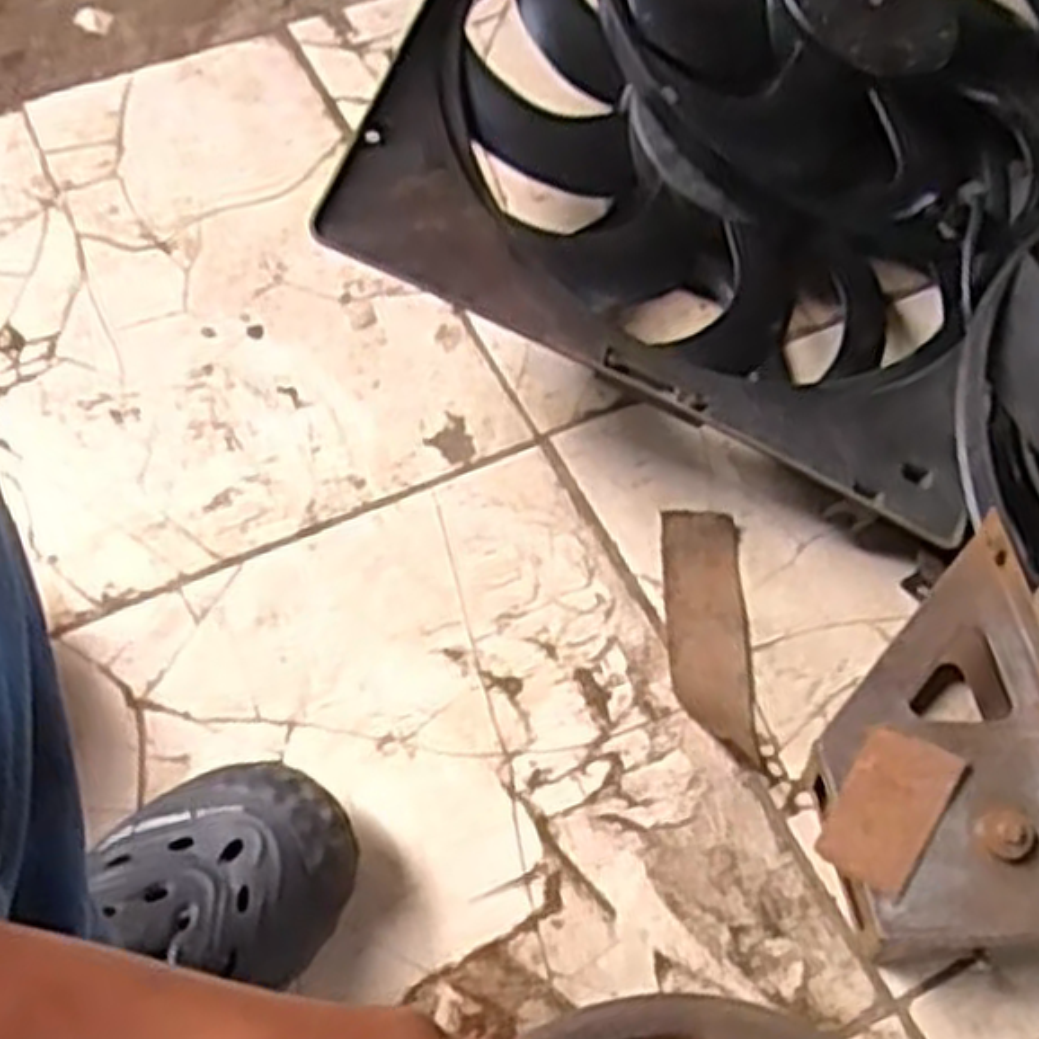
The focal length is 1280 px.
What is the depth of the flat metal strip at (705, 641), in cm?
78.2
